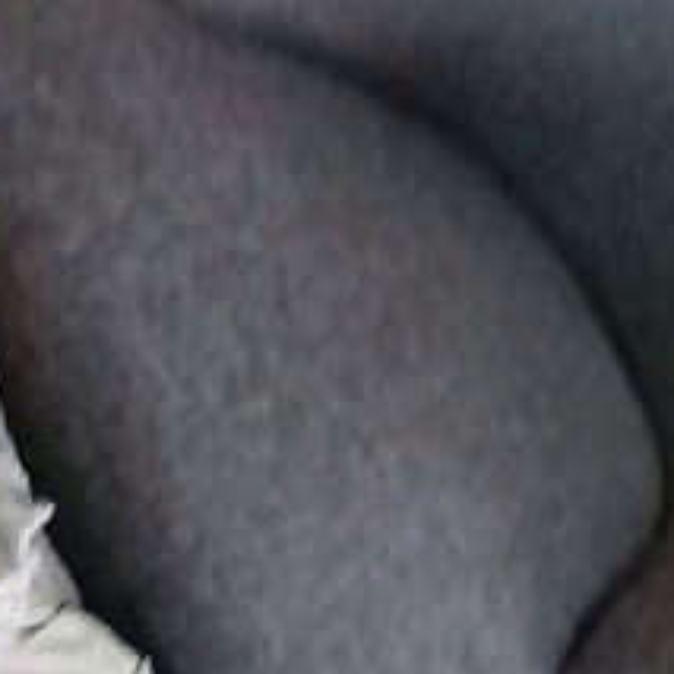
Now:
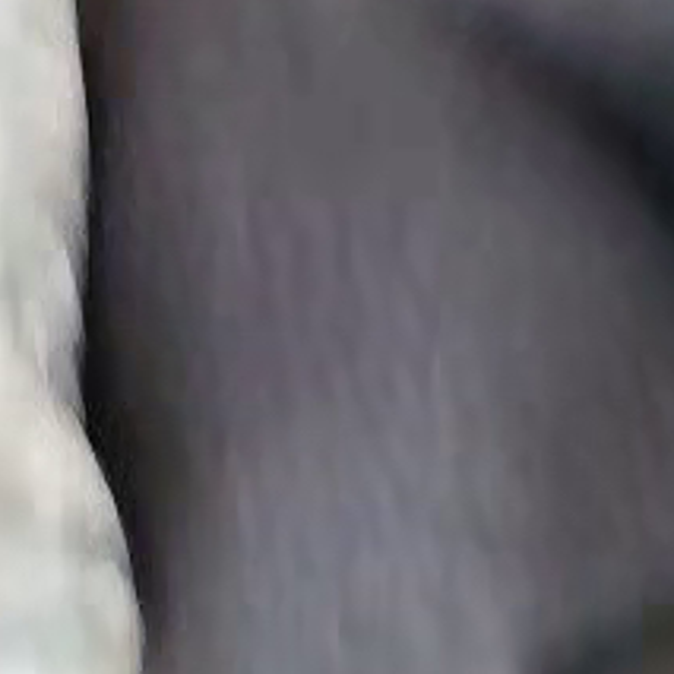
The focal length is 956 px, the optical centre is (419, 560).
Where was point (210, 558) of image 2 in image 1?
out of view
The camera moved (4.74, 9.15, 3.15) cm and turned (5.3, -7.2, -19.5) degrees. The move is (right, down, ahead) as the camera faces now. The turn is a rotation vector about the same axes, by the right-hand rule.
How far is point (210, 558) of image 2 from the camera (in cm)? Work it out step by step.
In image 1: out of view, so can't triangulate
Depth by eye: about 41.1 cm
